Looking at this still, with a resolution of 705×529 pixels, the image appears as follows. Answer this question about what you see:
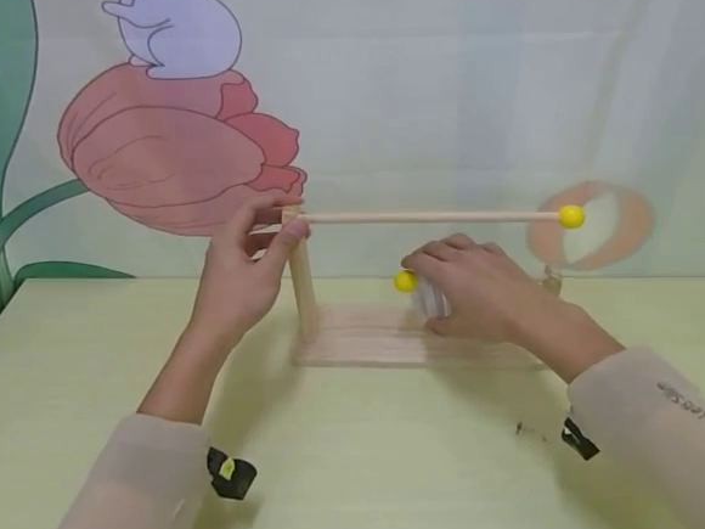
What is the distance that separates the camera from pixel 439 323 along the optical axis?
580 millimetres

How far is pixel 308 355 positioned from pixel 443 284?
19.6 cm

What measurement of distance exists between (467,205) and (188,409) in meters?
0.361

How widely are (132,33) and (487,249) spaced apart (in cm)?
38.0

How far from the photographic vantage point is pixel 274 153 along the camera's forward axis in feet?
2.115

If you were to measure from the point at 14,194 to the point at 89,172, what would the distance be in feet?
0.332

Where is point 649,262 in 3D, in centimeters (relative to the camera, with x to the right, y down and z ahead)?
(36.6, -0.2, 74.1)

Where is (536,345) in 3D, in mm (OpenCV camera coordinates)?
(144, 71, 485)

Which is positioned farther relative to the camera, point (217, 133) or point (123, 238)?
point (123, 238)

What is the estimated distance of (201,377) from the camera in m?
0.495

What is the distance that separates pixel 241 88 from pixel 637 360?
0.429 m

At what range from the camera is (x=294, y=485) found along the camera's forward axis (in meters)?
0.579

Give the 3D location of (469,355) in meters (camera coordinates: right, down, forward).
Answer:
(0.125, 0.107, 0.663)

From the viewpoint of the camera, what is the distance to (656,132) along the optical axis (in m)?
0.604

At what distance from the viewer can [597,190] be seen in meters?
0.661

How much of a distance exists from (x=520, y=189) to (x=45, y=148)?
486 millimetres

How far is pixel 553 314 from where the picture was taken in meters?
0.487

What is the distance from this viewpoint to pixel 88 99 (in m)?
0.605

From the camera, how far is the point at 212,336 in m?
0.502
